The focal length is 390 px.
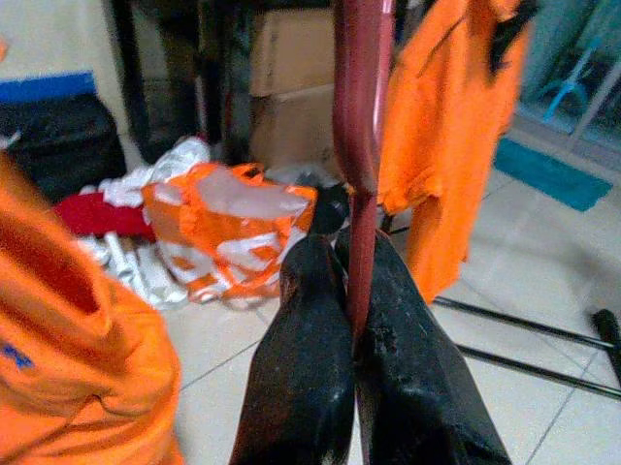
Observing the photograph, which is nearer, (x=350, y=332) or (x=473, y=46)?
(x=350, y=332)

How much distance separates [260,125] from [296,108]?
0.105 meters

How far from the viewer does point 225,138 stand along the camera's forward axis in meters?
1.013

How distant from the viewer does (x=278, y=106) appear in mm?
987

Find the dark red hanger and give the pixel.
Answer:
(361,108)

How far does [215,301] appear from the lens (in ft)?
3.009

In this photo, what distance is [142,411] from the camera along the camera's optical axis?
1.134 ft

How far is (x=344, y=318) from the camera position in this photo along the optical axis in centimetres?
6.6

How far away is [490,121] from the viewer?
2.156ft

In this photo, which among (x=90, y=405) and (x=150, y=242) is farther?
(x=150, y=242)

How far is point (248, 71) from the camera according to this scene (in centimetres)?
92.2

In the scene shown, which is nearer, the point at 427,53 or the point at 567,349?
the point at 427,53

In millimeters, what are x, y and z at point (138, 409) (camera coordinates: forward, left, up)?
(340, 146, -156)

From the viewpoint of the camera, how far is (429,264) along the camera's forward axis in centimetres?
73.9

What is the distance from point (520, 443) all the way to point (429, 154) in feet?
1.896

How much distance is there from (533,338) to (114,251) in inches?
38.72

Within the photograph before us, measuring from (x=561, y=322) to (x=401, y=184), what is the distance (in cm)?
62.9

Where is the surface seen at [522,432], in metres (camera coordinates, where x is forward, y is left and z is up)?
(0.748, -0.416, -0.391)
